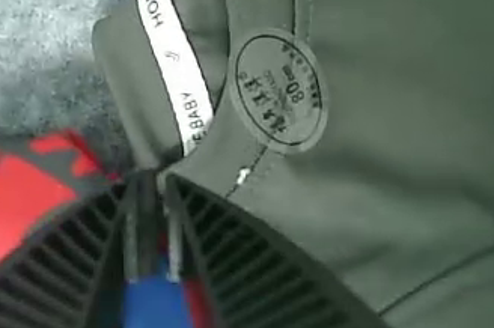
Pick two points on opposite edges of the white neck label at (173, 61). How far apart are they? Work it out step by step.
True size ≈ 1.1 cm
Edge pixels: (158, 67), (195, 55)
Size in the image = √((195 - 158)² + (67 - 55)²) = 39 px
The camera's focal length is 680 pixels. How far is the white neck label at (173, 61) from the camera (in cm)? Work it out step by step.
Depth = focal length · true size / size in the image = 680 · 1.1 / 39 = 19.2 cm
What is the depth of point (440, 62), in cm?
18.2
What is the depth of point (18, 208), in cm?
16.8
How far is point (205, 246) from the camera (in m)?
0.11
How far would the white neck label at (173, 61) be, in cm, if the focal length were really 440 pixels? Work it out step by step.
Depth = focal length · true size / size in the image = 440 · 1.1 / 39 = 12.4 cm
